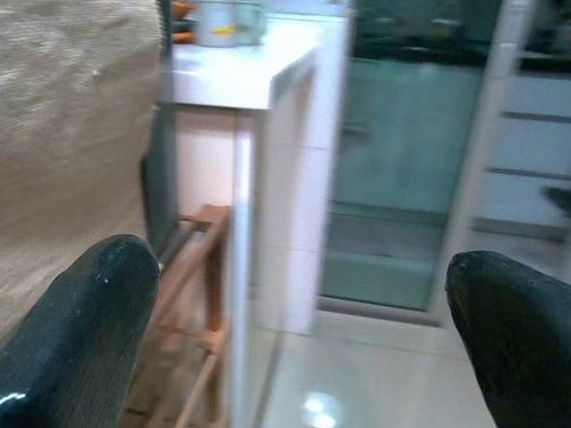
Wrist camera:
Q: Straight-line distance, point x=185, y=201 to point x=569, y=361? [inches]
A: 23.4in
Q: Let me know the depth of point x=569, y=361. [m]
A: 0.066m
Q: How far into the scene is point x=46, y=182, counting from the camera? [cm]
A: 25.5cm
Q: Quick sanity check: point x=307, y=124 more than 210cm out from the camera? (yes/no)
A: No
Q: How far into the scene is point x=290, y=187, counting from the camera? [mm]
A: 980mm
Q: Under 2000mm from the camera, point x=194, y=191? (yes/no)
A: Yes
